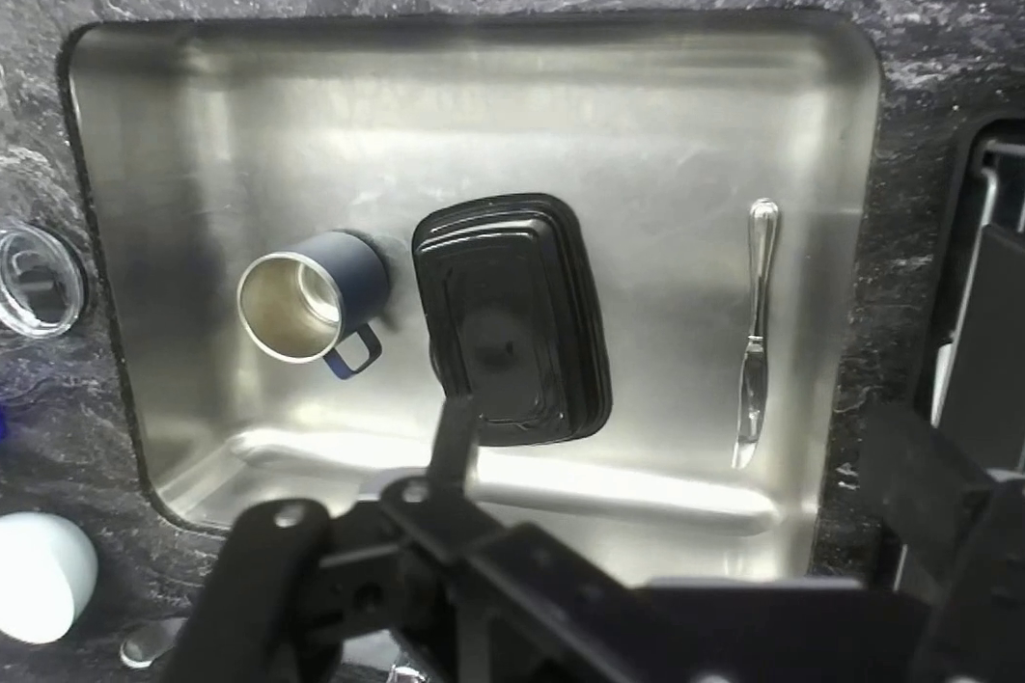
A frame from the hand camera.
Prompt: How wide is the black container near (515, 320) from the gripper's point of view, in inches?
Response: 5.7 inches.

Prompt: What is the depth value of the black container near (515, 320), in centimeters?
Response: 57.8 centimeters.

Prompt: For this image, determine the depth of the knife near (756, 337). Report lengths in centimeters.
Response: 57.6 centimeters.

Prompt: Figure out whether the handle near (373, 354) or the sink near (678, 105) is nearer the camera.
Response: The sink.

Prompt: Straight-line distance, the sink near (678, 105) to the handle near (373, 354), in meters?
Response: 0.327 meters.

